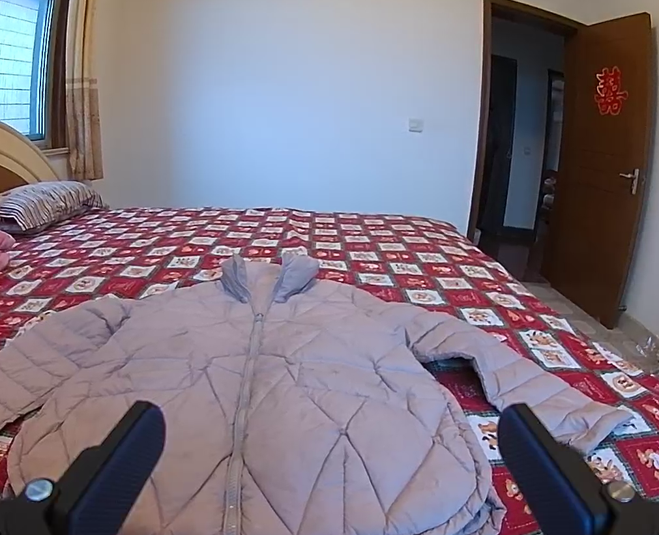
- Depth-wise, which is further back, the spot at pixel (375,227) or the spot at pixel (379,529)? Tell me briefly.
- the spot at pixel (375,227)
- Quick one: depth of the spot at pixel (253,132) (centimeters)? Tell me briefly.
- I'd estimate 238 cm.
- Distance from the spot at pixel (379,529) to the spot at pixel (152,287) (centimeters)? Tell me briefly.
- Straight line: 70 cm.
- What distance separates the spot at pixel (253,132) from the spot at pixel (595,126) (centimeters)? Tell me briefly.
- 227 cm
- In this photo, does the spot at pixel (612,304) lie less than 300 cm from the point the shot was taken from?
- yes
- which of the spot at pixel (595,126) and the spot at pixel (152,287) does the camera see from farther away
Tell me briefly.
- The spot at pixel (595,126) is deeper.
